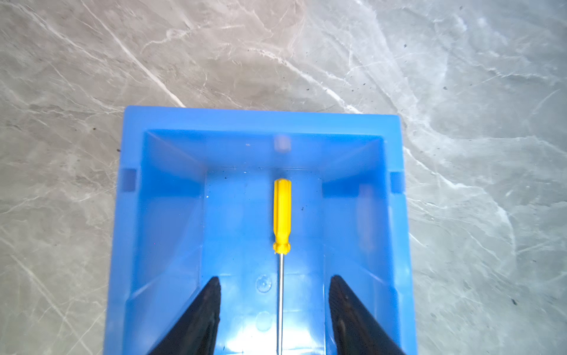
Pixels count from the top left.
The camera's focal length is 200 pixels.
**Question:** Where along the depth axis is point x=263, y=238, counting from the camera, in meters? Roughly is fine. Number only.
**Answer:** 0.21

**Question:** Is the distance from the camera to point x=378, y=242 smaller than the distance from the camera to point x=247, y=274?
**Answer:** yes

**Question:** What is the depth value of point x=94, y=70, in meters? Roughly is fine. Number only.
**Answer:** 0.21

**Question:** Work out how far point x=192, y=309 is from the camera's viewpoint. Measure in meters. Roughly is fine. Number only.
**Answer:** 0.07

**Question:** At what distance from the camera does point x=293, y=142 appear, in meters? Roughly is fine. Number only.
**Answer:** 0.13

